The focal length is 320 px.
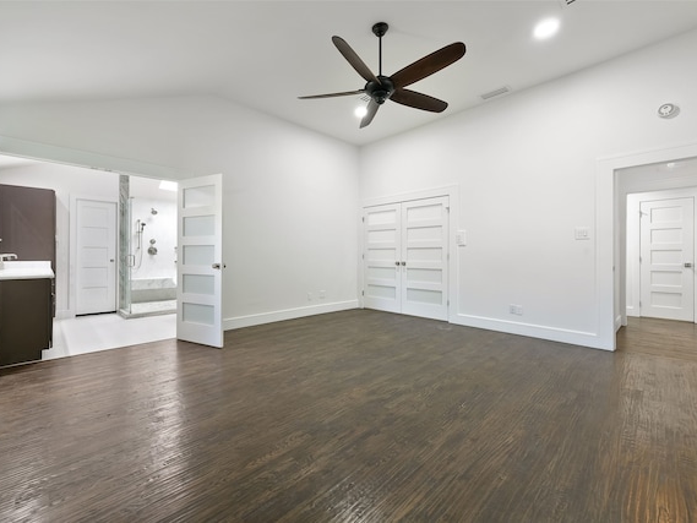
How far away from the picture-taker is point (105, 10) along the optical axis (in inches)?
84.2

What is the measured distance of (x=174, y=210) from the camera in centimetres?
764

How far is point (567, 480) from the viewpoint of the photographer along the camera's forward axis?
1556 millimetres

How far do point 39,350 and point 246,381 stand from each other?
232cm

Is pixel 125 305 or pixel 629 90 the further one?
pixel 125 305

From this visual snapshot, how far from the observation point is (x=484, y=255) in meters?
4.70

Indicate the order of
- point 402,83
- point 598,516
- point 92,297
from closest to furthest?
point 598,516, point 402,83, point 92,297

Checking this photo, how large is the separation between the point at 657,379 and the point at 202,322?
4554mm

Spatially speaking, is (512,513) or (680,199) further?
(680,199)

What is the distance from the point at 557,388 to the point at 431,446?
1.47m

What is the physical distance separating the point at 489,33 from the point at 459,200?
7.32 ft

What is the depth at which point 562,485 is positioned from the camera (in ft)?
4.99

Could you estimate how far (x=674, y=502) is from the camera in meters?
1.43

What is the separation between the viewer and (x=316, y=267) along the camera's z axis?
5750mm

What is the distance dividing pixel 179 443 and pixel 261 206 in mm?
3716

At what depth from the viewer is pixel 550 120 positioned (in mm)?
4115

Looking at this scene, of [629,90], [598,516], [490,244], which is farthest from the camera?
[490,244]

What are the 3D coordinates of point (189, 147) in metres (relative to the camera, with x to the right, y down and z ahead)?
(-2.13, -1.52, 4.16)

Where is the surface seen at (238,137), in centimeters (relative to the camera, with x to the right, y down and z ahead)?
(-164, -183, 465)

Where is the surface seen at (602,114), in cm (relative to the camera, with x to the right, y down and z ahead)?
(288, -167, 376)

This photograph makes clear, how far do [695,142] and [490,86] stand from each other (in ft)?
6.91

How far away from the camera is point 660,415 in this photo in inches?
86.6

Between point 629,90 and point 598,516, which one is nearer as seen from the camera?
point 598,516
